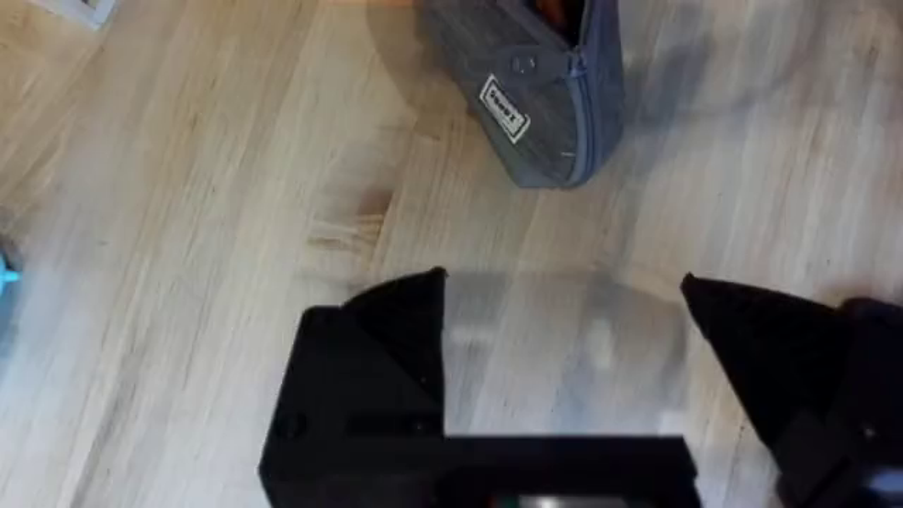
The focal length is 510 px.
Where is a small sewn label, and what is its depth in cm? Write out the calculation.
Position in the image: (512, 120)
Endpoints: (483, 86), (523, 133)
Size in the image = √((523 - 483)² + (133 - 86)²) = 62 px
Actual size ≈ 3.8 cm
Distance = focal length · actual size / size in the image = 510 · 3.8 / 62 = 31.3 cm
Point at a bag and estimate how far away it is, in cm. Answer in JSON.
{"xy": [538, 75], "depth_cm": 25.8}
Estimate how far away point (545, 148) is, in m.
0.29
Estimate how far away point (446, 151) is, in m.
0.34
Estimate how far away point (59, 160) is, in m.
0.36
